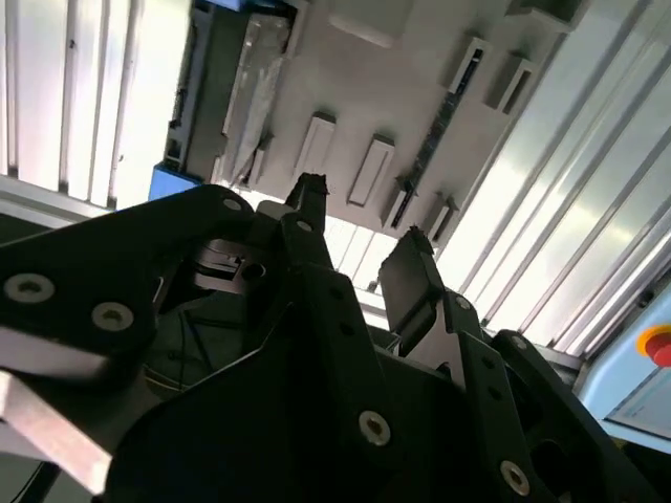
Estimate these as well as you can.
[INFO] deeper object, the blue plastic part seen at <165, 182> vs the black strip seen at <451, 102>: The black strip.
